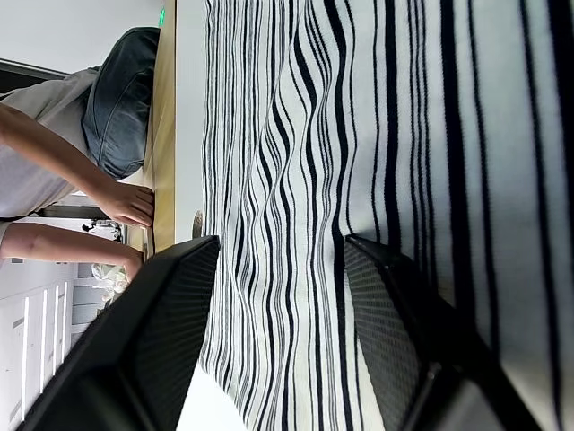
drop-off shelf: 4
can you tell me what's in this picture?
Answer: a sideways view of black gripper fingers at a striped cloth on a white surface, with a person's arms and dark pants visible at the left.
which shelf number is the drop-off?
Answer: the drop-off is shelf 4.
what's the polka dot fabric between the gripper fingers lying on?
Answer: the fabric has stripes rather than polka dots, and it's lying on a white surface.
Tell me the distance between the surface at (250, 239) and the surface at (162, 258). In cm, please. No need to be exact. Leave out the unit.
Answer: 10
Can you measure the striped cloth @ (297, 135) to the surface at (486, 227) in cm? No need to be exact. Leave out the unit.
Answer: 9
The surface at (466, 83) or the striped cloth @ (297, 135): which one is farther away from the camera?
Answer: striped cloth @ (297, 135)
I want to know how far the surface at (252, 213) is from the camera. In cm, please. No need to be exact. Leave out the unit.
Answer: 17
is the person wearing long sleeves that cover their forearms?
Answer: no, their forearms are bare.
